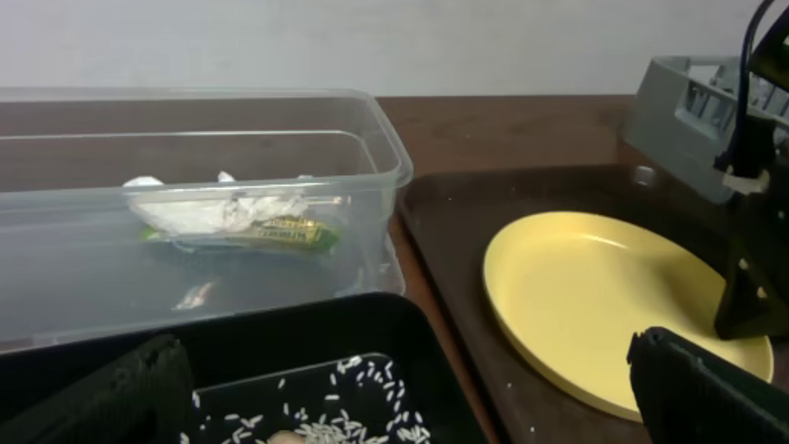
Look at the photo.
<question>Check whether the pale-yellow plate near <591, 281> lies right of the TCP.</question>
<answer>yep</answer>
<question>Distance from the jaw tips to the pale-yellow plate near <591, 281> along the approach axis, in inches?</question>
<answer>8.9 inches</answer>
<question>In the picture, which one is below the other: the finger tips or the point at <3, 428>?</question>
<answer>the point at <3, 428></answer>
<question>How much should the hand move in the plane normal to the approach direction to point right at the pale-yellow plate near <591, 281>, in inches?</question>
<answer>right 5.4 inches; down 6.1 inches</answer>
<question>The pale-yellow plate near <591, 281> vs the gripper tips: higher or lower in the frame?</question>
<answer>higher</answer>
